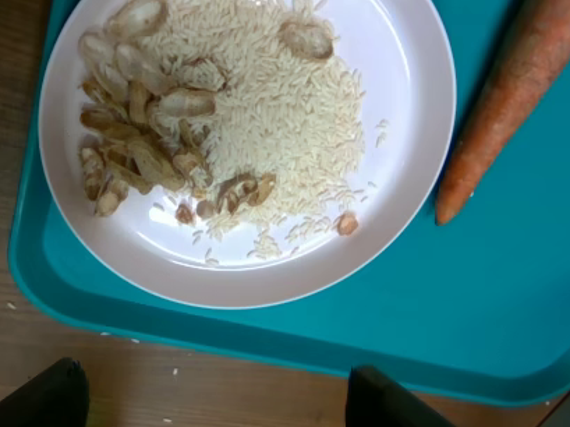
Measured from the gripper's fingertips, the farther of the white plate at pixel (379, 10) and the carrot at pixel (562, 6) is the carrot.
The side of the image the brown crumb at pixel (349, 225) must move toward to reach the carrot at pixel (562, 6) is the right.
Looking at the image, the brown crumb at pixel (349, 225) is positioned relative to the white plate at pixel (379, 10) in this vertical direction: down.
